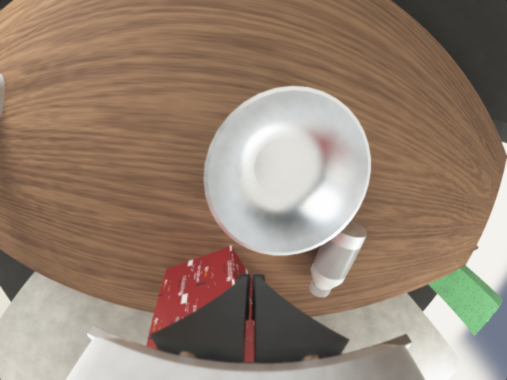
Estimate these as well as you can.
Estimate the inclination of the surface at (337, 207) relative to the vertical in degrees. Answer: 28°
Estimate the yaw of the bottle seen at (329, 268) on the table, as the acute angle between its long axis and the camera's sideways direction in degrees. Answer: 80°
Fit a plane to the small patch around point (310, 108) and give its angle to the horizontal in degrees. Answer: 56°
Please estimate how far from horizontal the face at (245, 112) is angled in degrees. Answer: 66°
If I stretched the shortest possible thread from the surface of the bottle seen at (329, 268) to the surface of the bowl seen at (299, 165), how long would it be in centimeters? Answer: 1.5 centimetres
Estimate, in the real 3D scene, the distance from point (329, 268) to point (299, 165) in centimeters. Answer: 11.9 centimetres
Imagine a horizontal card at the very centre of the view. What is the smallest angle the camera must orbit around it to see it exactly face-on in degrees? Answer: 22°
